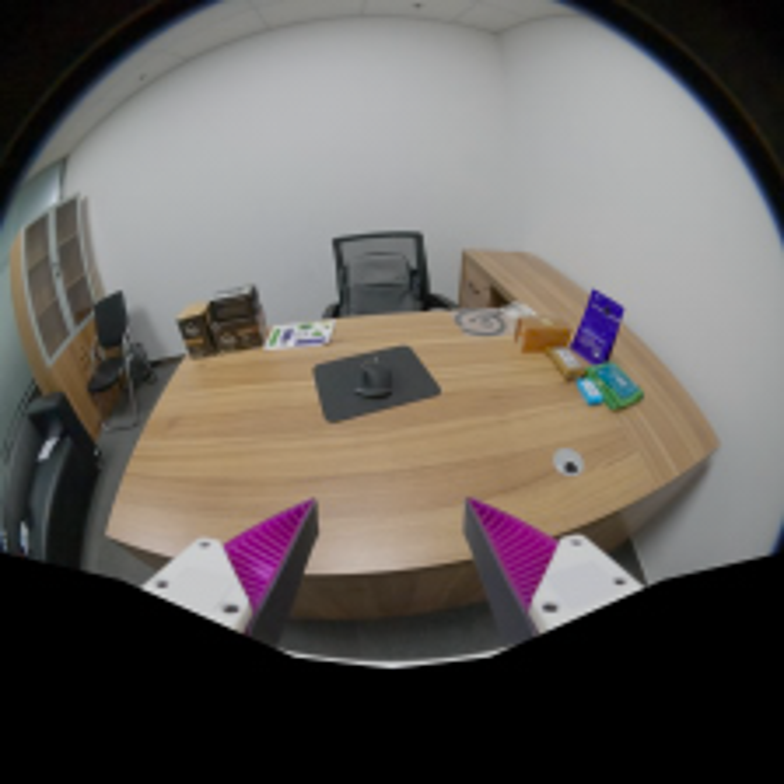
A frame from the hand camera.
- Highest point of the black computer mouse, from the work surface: 1.8 in
